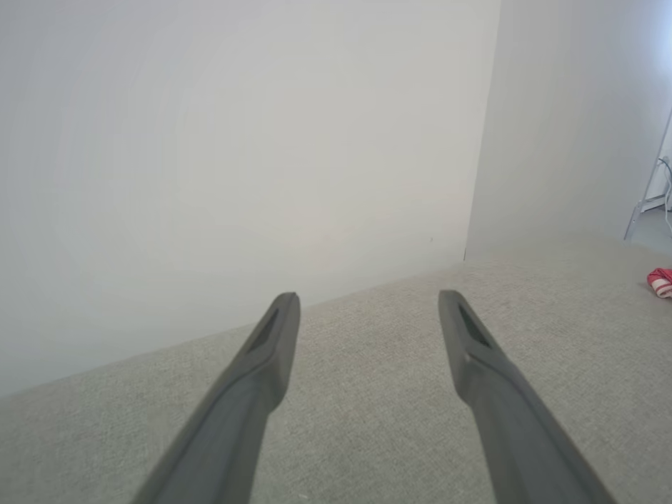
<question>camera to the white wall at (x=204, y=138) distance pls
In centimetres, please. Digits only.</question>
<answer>43.4</answer>
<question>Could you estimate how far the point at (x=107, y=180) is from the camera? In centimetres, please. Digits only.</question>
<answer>40.3</answer>
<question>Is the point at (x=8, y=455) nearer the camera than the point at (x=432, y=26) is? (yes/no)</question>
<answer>yes</answer>
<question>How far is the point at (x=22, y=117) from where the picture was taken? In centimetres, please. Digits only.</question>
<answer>35.3</answer>
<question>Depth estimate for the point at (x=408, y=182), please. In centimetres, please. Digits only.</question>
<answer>60.0</answer>
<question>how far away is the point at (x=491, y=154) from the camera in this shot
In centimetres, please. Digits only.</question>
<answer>67.5</answer>
